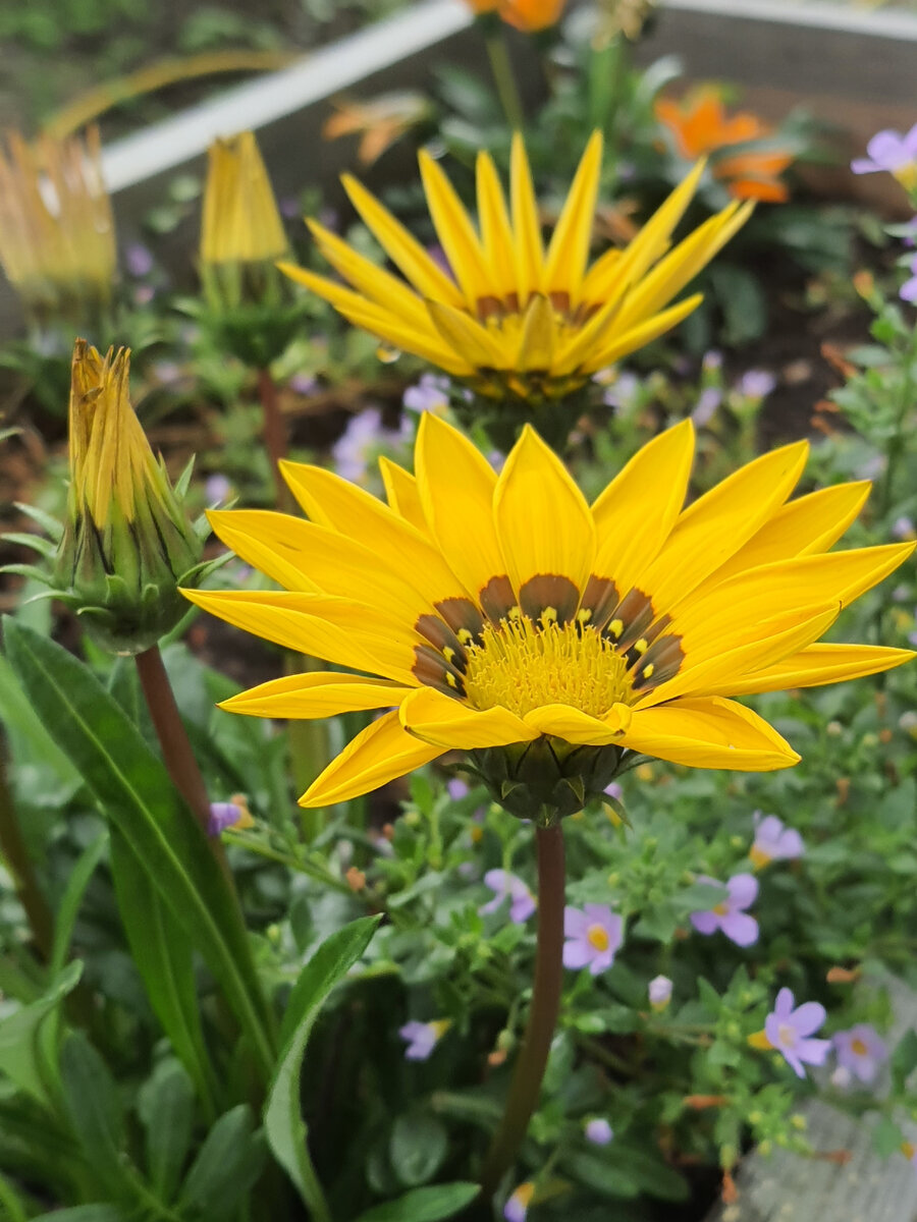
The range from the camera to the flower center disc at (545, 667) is 0.211 m.
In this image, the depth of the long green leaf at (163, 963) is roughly 0.240 m.
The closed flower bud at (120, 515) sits 0.201 m from the camera.
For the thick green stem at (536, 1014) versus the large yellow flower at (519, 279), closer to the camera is the thick green stem.
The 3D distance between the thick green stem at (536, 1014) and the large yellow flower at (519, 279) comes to 0.125 m.
